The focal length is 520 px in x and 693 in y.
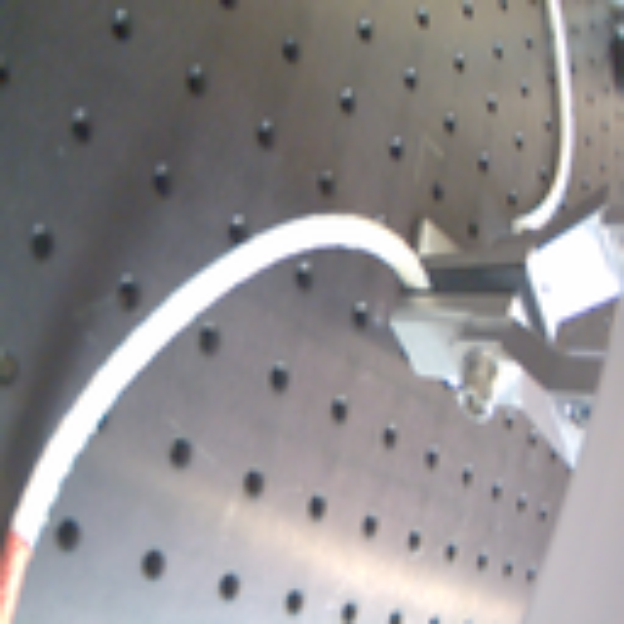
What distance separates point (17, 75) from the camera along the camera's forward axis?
0.11 m

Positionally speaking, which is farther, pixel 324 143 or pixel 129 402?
pixel 324 143

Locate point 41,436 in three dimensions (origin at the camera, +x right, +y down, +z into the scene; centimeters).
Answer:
(-6.5, 2.2, 11.4)

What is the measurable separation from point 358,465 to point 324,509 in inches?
0.66

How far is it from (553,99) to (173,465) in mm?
244

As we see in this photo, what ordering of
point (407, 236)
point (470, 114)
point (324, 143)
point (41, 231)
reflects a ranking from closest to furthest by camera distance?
point (41, 231) < point (324, 143) < point (407, 236) < point (470, 114)

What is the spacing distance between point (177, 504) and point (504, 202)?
172 millimetres

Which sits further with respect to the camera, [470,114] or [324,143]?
[470,114]

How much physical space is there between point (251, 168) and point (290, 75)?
2.8 centimetres

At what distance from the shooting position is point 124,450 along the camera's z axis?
126 mm

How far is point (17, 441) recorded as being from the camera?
4.36 inches

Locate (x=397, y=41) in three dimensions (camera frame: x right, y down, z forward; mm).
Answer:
(34, -79, 186)

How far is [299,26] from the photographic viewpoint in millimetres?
160

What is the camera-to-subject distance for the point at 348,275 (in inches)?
6.69

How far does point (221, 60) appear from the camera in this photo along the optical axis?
14.4 cm

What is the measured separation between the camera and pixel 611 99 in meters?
0.32

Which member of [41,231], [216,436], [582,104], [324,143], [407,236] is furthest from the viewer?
[582,104]

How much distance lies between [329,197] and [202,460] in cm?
7.4

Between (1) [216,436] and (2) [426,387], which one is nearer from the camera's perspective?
(1) [216,436]

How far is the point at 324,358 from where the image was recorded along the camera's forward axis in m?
0.16

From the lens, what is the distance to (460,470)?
0.20m

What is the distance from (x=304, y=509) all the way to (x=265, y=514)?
0.01 metres

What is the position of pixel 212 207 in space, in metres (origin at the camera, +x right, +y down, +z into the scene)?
(-0.027, -0.023, 0.142)
